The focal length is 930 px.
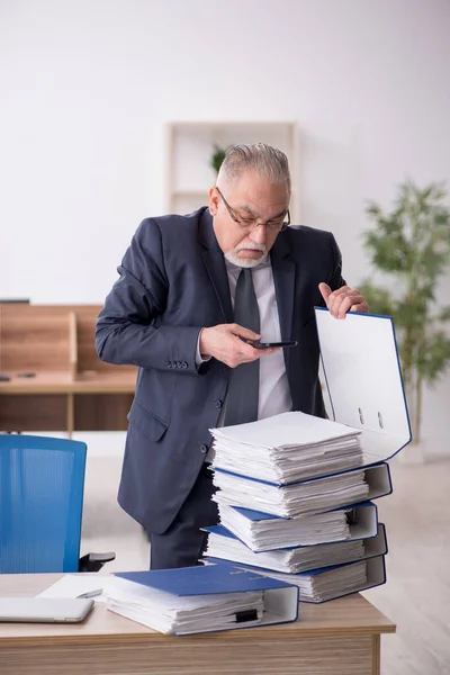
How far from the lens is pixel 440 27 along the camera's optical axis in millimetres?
7422

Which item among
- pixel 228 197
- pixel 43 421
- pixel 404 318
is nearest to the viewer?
pixel 228 197

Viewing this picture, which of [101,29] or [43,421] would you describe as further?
[101,29]

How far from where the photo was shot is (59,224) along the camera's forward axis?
7355 millimetres

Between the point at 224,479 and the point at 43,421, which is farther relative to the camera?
the point at 43,421

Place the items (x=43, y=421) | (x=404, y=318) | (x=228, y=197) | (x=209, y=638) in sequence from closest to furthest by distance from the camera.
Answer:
(x=209, y=638) → (x=228, y=197) → (x=43, y=421) → (x=404, y=318)

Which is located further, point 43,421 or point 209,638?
point 43,421

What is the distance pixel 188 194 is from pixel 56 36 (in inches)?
62.9

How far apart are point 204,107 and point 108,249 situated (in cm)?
135

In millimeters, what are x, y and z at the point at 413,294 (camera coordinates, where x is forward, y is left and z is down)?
(6980, -1408, -324)

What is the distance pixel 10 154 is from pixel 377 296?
9.98ft

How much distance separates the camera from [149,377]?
2215 millimetres

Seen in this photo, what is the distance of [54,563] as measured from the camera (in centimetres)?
239

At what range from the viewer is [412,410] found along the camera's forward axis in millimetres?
7477

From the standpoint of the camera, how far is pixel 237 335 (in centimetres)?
192

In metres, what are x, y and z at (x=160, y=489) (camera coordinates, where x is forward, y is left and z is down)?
(2.15, 0.15, 0.35)

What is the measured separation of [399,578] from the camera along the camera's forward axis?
440 cm

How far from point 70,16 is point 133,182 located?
4.47 feet

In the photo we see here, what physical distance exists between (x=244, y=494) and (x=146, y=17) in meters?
6.18

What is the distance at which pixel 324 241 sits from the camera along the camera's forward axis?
2295mm

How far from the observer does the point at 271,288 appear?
7.23ft

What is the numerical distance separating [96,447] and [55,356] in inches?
82.0

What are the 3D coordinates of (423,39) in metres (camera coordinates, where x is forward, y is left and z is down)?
(7.43, -1.58, -2.37)
